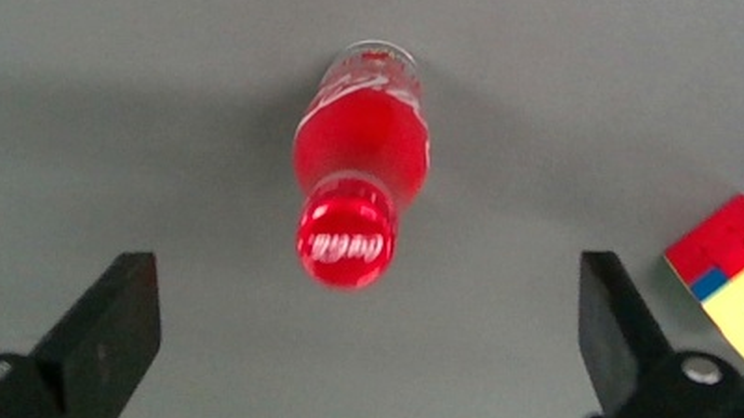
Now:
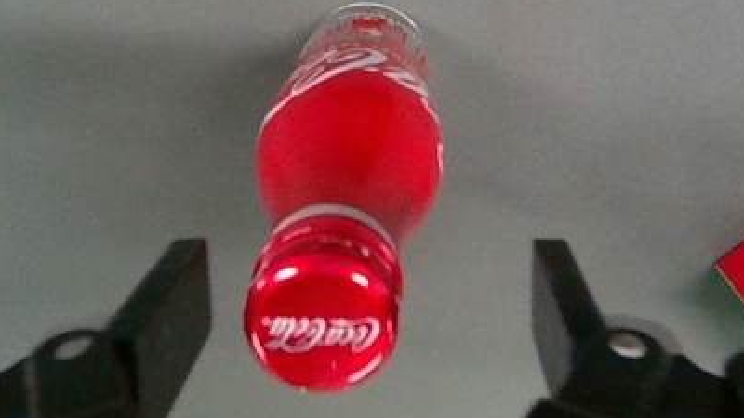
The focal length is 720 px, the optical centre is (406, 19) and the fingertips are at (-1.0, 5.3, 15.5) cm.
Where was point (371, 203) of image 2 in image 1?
[375, 175]
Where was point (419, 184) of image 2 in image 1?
[412, 171]
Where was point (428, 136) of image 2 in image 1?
[419, 137]
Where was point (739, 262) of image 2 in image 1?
[680, 251]
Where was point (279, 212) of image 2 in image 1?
[313, 182]
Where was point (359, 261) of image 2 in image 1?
[370, 202]
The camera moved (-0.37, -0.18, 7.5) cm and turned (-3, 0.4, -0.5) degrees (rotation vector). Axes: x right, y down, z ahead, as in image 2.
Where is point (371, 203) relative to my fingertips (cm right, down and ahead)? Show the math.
Match in image 1: (375, 175)
Lens distortion: small
Without the rotation = (375, 175) rotated by (3, -0.4, 0.5) degrees = (369, 136)
Parallax in y = 136 - 203 = -67 px
Pixels from centre = 136 - 19 = 117 px
Depth = (focal length · move down - pixels from centre · move ahead) / parallax = (720 · (-0.18) - 117 · 7.5) / (-67) = (-129.6 - 877.5) / (-67) = -1007.1 / (-67) = 15.0 cm
Right of the camera = (x - centre x) · depth / focal length = (371 - 406) · 15.0 / 720 = -0.7 cm
Down from the camera = (y - centre y) · depth / focal length = (203 - 19) · 15.0 / 720 = 3.8 cm
From the fingertips = (right, down, depth) - fingertips = (-0.7, 3.8, 15.0) - (-1.0, 5.3, 15.5) = (0.3, -1.5, -0.5) cm
Between the fingers? maybe
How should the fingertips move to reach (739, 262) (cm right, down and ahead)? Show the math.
Match in image 1: (680, 251)
Lens distortion: small
Without the rotation = (680, 251) rotated by (3, -0.4, 0.5) degrees = (668, 212)
Parallax in x = 668 - 739 = -71 px
Pixels from centre = 668 - 406 = 262 px
Depth = (focal length · move right - pixels from centre · move ahead) / parallax = (720 · (-0.37) - 262 · 7.5) / (-71) = (-266.4 - 1965) / (-71) = -2231.4 / (-71) = 31.4 cm
Right of the camera ≈ 14.7 cm
Down from the camera ≈ 10.8 cm
From the fingertips = (right, down, depth) - fingertips = (14.7, 10.8, 31.4) - (-1.0, 5.3, 15.5) = (15.7, 5.5, 15.9) cm
Between the fingers? no
